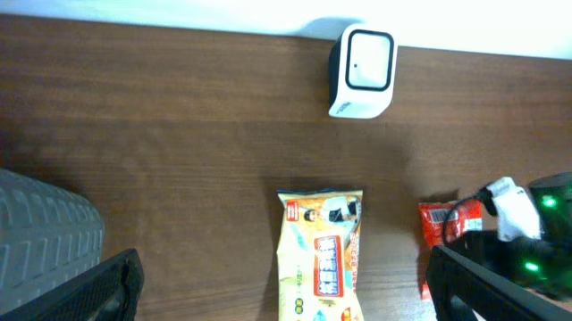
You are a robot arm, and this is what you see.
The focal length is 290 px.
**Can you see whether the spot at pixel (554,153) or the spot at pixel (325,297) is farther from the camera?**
the spot at pixel (554,153)

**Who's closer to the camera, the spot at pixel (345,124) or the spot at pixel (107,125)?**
the spot at pixel (107,125)

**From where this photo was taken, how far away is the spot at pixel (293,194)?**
430mm

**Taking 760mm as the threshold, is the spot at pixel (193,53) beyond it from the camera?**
no

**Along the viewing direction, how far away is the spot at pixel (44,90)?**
402mm

